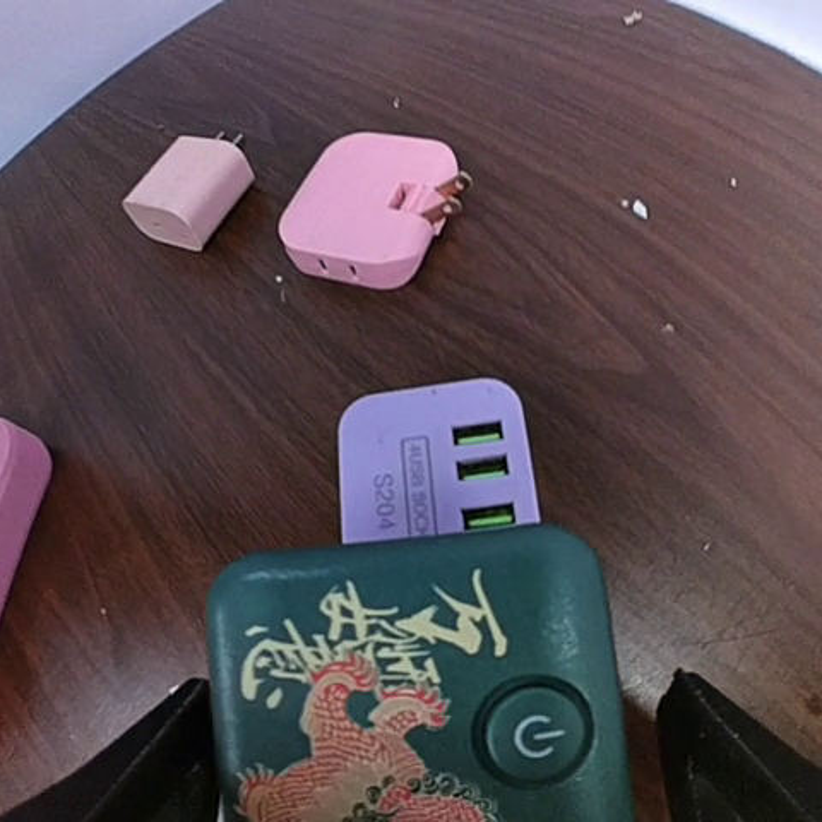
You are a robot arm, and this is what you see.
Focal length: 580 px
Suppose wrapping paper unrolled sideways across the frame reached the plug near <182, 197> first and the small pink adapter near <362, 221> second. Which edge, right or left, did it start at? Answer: Left
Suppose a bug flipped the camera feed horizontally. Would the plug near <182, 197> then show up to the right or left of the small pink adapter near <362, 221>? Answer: Right
